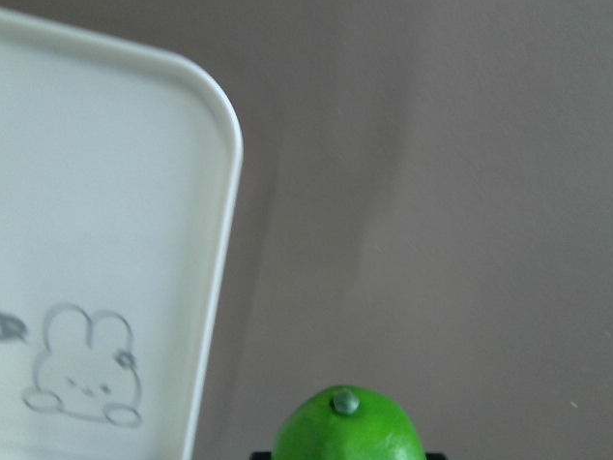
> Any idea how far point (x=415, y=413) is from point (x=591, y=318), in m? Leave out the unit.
0.103
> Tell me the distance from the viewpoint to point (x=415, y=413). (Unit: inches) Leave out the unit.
9.5
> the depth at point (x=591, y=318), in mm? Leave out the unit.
228
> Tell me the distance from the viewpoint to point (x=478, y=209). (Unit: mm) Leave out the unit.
211
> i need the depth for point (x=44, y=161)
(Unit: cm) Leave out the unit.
19.9
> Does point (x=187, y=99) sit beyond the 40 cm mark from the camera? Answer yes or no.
no
